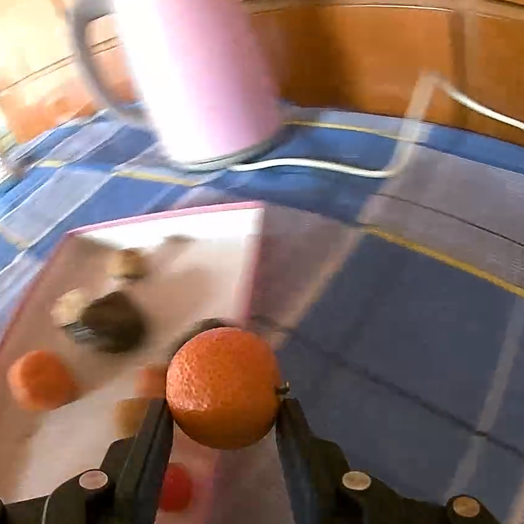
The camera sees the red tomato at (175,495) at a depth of 158 millimetres.
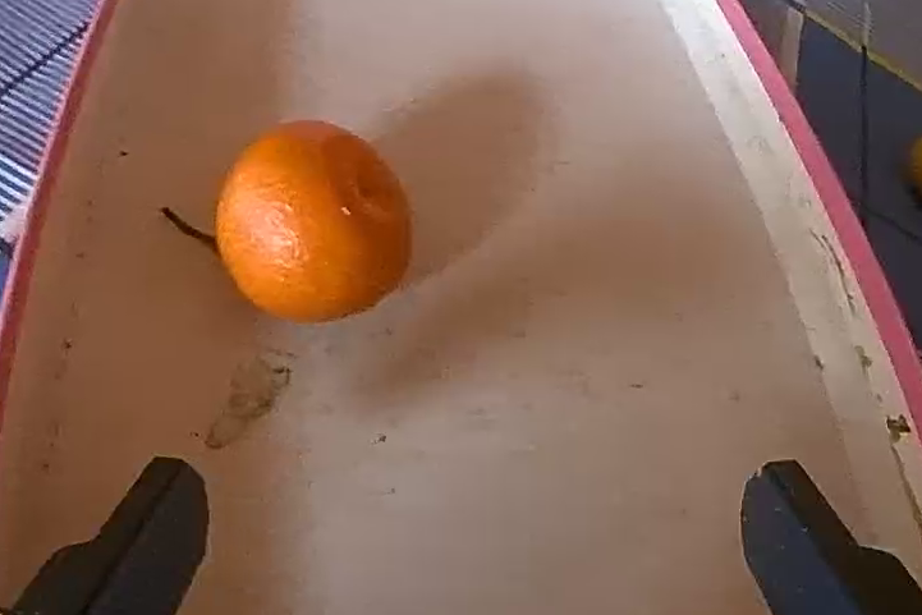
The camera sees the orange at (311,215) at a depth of 141 millimetres.
